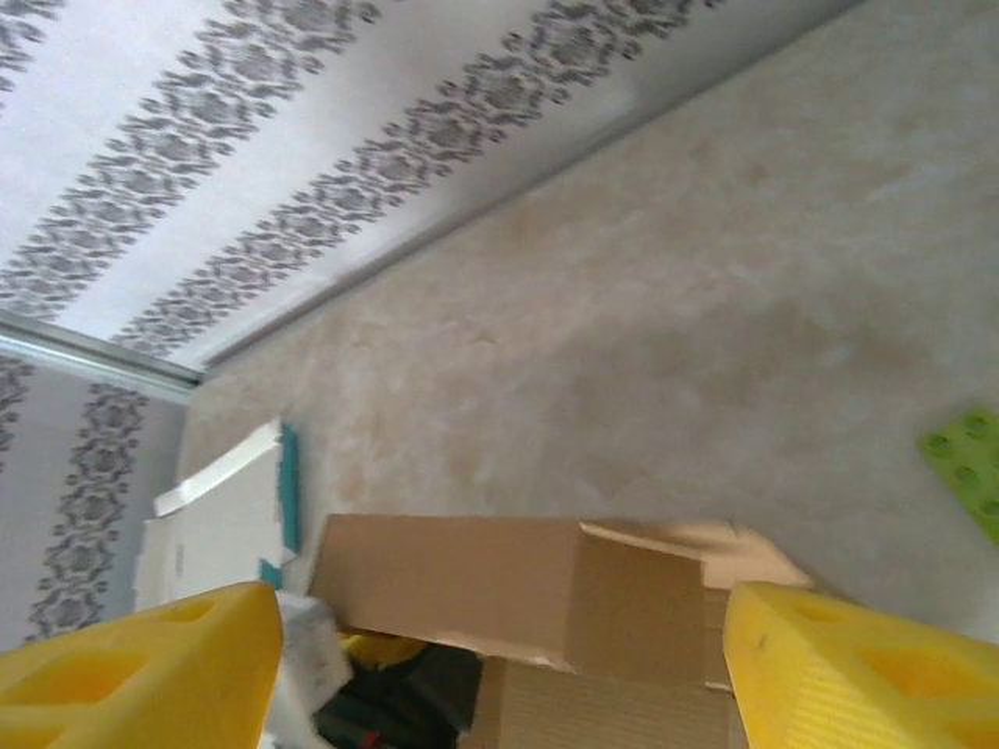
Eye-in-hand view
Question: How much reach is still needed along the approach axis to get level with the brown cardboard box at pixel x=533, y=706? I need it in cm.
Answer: 17.7 centimeters along the approach axis.

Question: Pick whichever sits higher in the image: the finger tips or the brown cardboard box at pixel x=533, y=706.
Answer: In the image, the finger tips appear higher than the brown cardboard box at pixel x=533, y=706.

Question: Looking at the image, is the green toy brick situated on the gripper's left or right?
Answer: Should be right.

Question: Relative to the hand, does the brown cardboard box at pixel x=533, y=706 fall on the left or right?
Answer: right

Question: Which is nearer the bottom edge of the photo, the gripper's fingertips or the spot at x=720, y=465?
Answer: The gripper's fingertips are nearer the bottom of the photo than the spot at x=720, y=465.

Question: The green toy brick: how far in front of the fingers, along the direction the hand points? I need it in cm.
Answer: 15.4 centimeters or so.

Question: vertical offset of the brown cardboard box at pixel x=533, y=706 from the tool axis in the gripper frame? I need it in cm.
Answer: You'd move 26.4 centimeters down.

